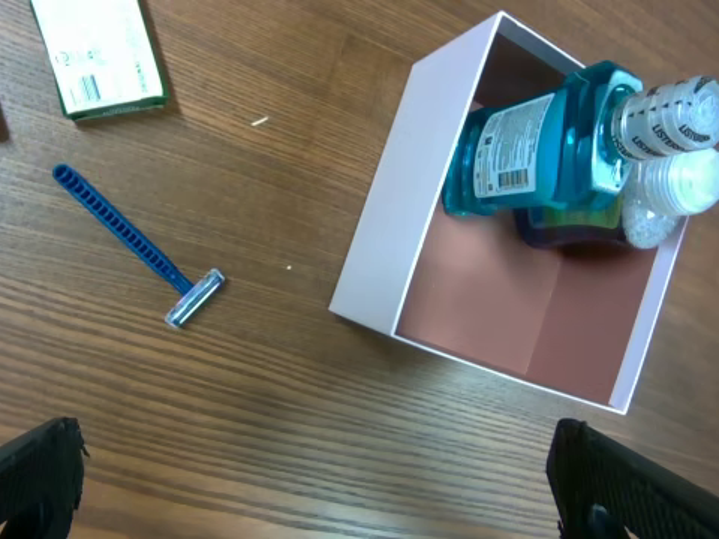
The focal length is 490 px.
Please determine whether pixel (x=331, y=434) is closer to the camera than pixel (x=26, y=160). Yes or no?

no

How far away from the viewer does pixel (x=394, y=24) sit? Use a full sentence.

The depth of pixel (x=394, y=24) is 34.9 centimeters.

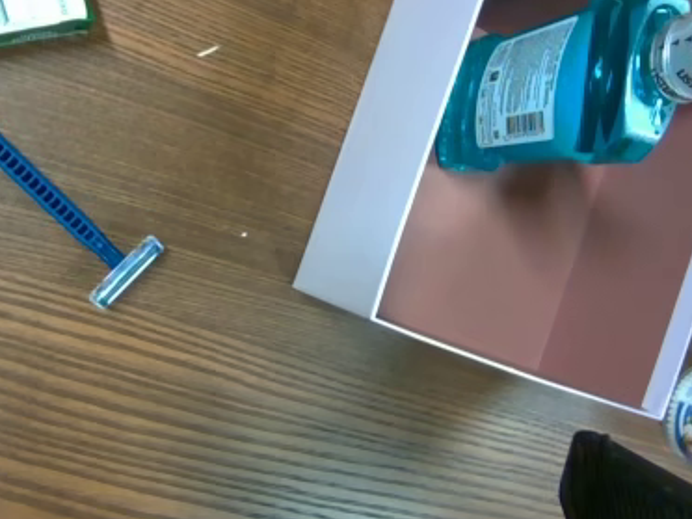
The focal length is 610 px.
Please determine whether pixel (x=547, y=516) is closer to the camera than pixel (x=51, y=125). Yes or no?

no

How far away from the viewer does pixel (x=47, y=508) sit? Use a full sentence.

The depth of pixel (x=47, y=508) is 29.3 centimeters.

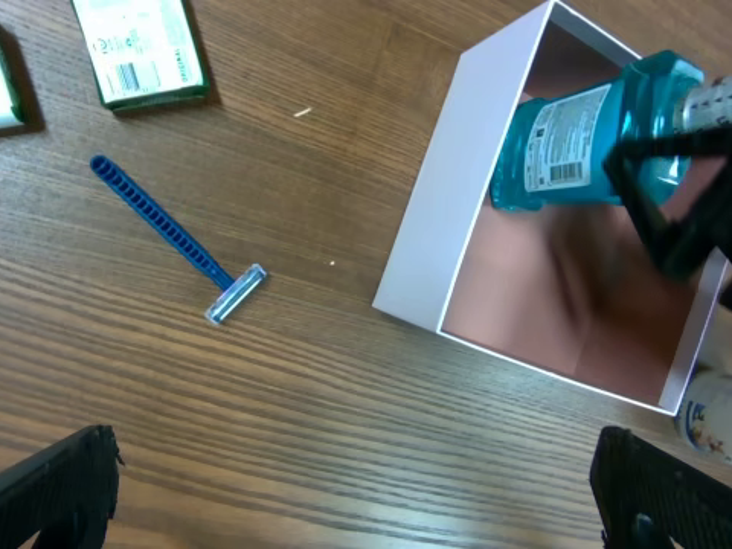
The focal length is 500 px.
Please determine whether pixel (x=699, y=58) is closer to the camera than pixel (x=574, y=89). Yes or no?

no

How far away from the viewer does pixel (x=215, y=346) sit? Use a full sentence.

The depth of pixel (x=215, y=346) is 30.6 centimeters.

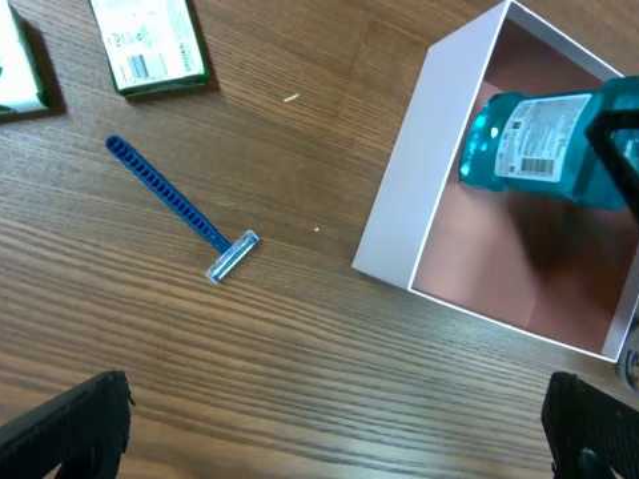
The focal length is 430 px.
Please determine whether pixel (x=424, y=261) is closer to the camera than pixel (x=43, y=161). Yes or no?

no

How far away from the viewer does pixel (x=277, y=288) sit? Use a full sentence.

The depth of pixel (x=277, y=288) is 32.4 centimeters.

